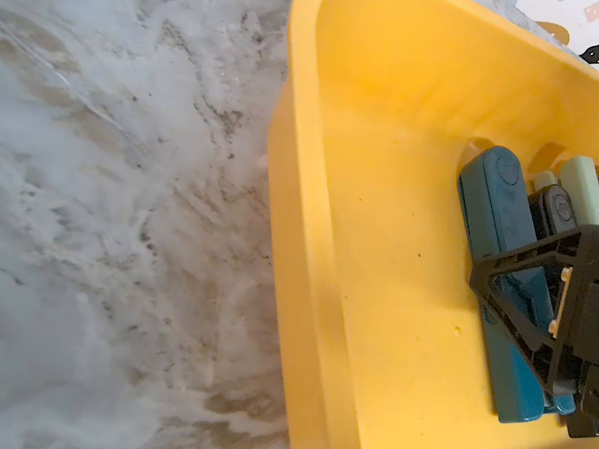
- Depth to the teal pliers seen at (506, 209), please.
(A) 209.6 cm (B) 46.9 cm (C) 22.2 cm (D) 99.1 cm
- (C) 22.2 cm
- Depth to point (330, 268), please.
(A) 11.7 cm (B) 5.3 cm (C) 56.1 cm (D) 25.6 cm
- (A) 11.7 cm
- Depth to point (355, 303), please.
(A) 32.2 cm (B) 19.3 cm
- (B) 19.3 cm
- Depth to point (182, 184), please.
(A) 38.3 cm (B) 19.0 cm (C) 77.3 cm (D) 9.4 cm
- (B) 19.0 cm
